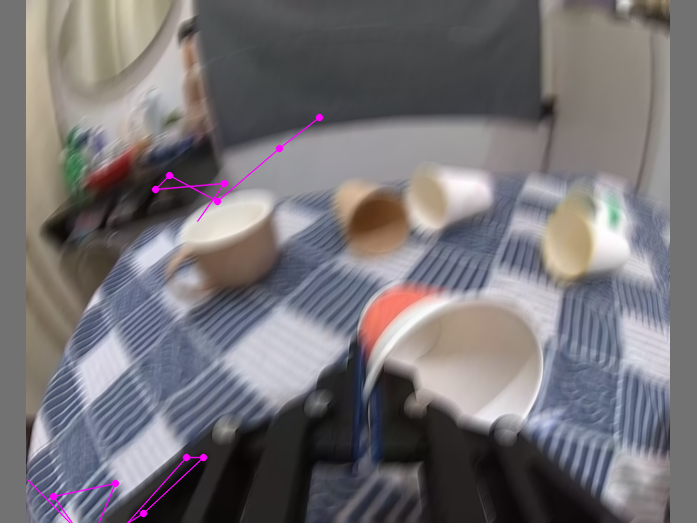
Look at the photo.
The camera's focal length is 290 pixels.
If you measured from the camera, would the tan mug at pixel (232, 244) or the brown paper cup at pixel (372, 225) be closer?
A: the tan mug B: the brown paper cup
A
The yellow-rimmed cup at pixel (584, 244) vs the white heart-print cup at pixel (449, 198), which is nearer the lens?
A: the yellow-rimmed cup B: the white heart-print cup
A
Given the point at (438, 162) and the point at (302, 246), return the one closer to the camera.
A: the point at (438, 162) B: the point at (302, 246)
B
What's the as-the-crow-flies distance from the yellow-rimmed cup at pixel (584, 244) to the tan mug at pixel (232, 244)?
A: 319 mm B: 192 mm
A
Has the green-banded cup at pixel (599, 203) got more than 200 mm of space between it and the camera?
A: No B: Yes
B
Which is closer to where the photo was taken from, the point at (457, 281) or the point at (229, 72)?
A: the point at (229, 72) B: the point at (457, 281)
B
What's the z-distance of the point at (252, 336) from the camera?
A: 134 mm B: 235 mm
B
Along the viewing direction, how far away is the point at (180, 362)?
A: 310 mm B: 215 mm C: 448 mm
B
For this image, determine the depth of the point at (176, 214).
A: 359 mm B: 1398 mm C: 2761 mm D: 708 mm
D
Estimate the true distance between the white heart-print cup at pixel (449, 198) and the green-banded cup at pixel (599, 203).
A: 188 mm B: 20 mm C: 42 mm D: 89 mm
A
